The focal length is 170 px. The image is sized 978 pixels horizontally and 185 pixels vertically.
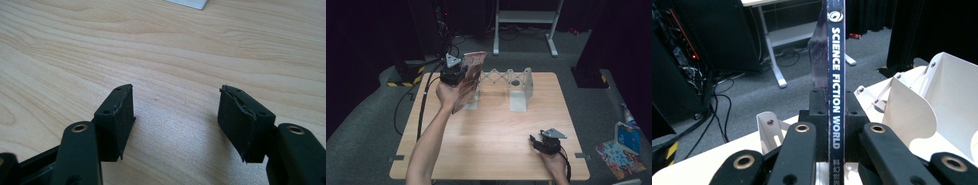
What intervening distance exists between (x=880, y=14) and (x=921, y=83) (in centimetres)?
228.1

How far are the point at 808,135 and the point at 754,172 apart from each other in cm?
2.3

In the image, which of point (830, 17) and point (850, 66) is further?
point (850, 66)

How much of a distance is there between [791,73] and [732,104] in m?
0.64

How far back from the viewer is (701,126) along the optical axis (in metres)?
1.32

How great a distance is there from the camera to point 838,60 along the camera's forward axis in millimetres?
71

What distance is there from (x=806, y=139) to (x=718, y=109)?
63.54 inches

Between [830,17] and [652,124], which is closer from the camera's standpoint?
[830,17]

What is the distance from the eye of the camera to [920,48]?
1345mm

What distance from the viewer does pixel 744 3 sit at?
1205mm

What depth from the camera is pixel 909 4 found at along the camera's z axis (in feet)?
3.98

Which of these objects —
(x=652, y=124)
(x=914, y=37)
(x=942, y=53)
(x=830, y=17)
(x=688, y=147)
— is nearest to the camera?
(x=830, y=17)

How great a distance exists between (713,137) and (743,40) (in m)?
0.80

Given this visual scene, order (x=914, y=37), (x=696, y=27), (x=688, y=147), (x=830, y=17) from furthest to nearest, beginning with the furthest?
(x=696, y=27) → (x=914, y=37) → (x=688, y=147) → (x=830, y=17)

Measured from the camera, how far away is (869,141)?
67 millimetres

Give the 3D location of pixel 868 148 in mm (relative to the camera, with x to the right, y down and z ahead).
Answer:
(21, 22, 68)

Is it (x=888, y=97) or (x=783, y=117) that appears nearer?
(x=888, y=97)

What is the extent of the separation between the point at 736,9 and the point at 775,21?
0.48m

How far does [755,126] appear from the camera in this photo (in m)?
1.28

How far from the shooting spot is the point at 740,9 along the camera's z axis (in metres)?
1.26

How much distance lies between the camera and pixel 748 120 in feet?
4.36

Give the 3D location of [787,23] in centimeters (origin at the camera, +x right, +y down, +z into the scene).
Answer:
(-27.8, -70.7, 176.3)

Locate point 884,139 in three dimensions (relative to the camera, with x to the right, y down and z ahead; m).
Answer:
(0.027, 0.018, 0.066)
